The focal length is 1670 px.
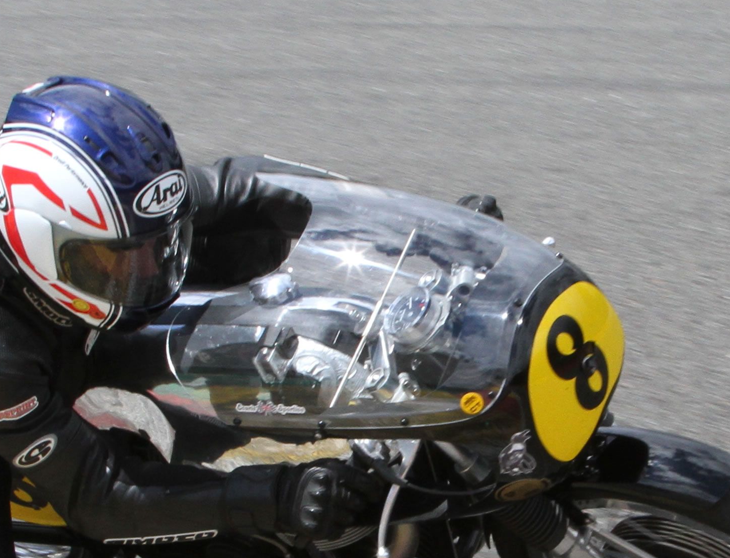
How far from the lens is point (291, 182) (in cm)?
376

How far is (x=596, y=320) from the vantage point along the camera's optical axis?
134 inches

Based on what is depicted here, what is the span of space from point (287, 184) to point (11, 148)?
721 millimetres

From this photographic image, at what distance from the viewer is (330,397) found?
329cm

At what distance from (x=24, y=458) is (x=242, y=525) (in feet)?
1.51

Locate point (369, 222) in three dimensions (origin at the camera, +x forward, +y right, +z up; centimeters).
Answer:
(355, 1, 12)

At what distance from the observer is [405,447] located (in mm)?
3397

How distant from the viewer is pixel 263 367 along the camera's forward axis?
10.9 feet

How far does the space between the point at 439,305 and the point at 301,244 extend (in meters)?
0.34

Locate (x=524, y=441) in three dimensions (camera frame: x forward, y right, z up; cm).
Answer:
(328, 31, -32)

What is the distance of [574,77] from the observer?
788cm

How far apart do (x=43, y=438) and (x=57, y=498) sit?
189 mm

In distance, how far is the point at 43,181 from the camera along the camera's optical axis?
3191 millimetres

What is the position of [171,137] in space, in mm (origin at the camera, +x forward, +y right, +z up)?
(3372, -389, 284)

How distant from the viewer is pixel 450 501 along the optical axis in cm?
341

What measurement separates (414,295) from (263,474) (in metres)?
0.47

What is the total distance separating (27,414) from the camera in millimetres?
3277

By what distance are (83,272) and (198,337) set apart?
293 millimetres
